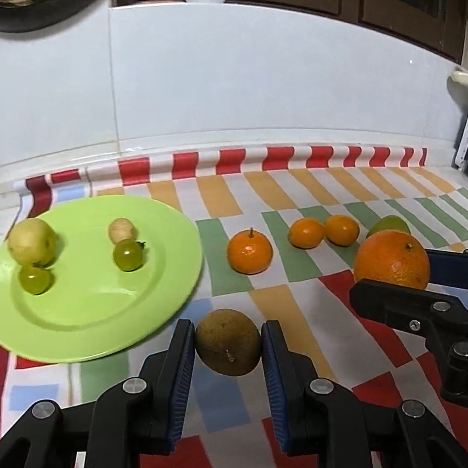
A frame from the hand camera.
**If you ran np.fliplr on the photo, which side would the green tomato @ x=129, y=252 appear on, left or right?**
right

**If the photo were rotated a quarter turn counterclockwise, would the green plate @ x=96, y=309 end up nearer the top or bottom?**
bottom

